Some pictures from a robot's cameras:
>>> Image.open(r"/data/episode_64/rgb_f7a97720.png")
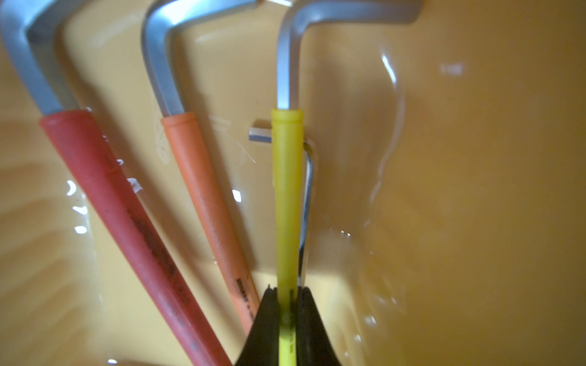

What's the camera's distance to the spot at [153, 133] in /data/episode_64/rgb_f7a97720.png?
Around 3.3 in.

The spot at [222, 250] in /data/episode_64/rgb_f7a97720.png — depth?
Around 3.6 in.

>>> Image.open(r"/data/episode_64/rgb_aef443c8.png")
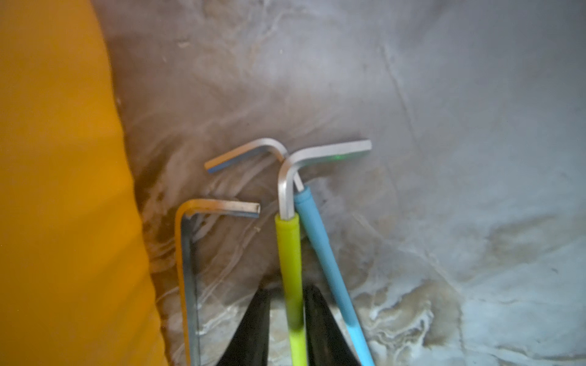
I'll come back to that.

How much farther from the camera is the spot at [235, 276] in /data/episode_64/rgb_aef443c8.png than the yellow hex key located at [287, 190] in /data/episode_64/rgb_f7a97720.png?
0.8 in.

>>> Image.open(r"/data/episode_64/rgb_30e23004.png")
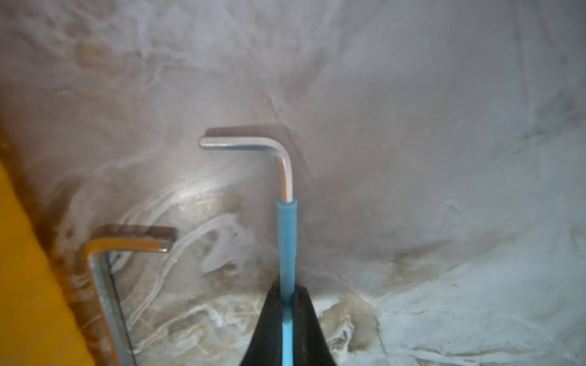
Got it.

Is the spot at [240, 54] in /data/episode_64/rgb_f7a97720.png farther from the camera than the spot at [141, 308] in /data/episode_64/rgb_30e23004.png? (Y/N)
N.

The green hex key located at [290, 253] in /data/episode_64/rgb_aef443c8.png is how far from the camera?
Around 3.0 in.

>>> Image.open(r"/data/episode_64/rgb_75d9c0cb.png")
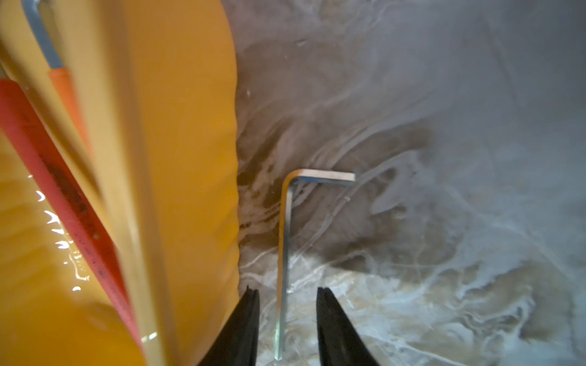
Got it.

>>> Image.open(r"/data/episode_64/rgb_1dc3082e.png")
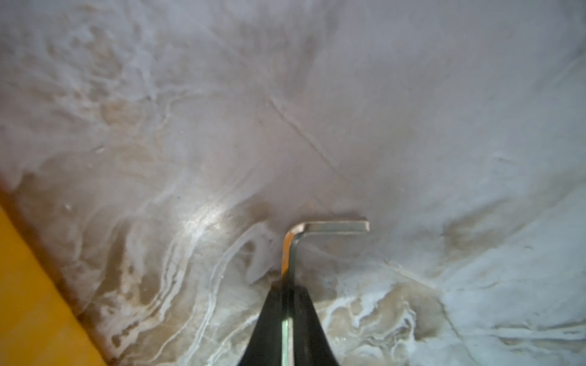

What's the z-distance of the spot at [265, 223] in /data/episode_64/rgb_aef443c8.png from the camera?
Around 3.2 in.

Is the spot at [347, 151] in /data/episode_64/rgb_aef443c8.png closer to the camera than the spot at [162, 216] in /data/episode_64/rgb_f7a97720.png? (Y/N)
Y.

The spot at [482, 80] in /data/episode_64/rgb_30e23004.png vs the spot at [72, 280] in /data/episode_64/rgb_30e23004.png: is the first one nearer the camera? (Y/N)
Y.

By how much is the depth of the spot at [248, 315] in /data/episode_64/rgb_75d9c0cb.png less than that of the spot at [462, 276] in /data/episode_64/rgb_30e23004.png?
0.9 in.

